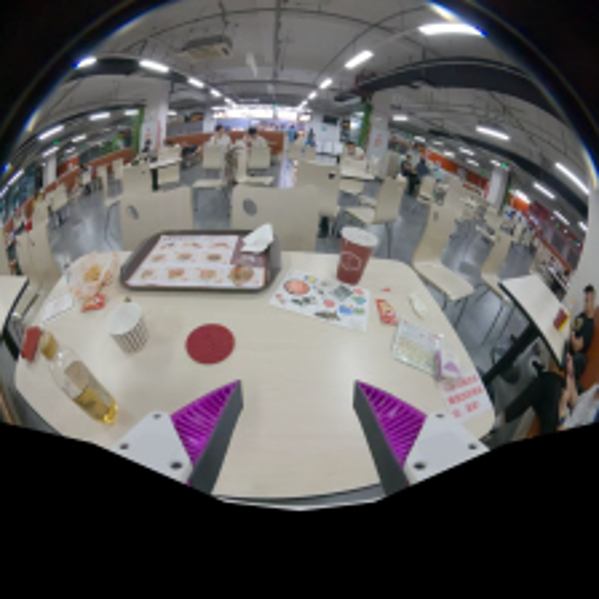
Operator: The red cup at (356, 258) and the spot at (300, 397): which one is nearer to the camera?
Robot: That's the spot at (300, 397).
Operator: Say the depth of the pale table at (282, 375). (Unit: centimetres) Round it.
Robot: Looks like 36 cm.
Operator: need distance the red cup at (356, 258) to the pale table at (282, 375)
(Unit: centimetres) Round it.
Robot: 32 cm or so.
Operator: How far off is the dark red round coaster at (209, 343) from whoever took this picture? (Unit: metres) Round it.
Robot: Roughly 0.39 m.
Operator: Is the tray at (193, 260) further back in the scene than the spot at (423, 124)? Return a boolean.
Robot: false
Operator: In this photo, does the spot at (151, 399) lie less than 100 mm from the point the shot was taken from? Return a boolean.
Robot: false
